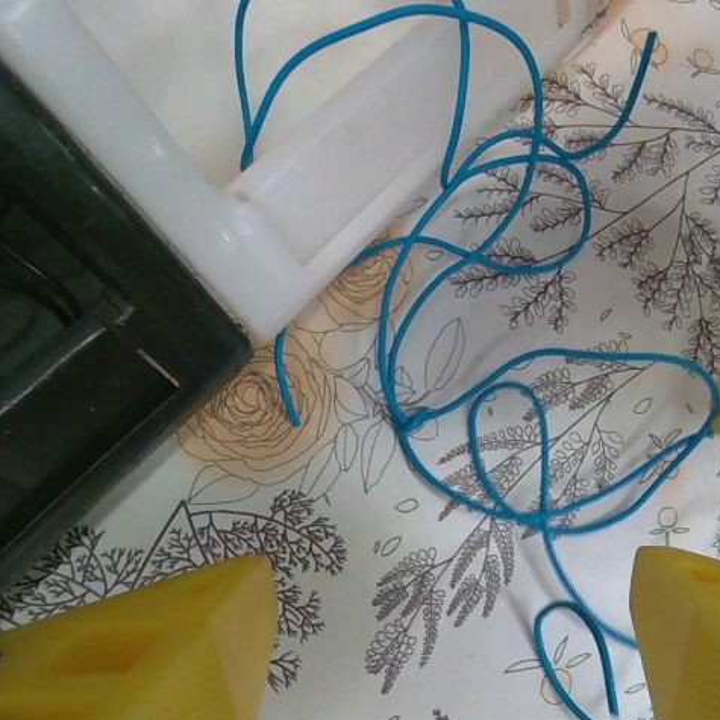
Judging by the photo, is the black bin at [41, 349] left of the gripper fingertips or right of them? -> left
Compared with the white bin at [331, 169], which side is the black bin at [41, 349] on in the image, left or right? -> left
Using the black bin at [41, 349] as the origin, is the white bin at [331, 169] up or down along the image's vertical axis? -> up
